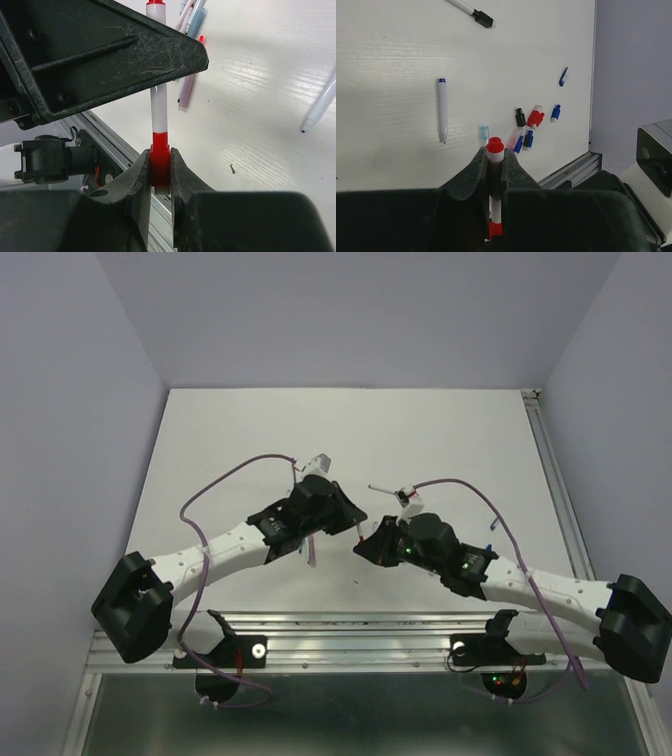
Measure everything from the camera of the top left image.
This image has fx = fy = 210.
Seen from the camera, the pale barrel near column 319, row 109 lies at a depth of 18.5 cm.
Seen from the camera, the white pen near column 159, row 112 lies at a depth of 12.0 cm.
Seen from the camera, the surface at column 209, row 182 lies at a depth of 26.8 cm.
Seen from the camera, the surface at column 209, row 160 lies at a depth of 27.0 cm.
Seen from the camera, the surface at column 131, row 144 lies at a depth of 38.5 cm.
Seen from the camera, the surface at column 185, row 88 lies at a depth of 29.5 cm.
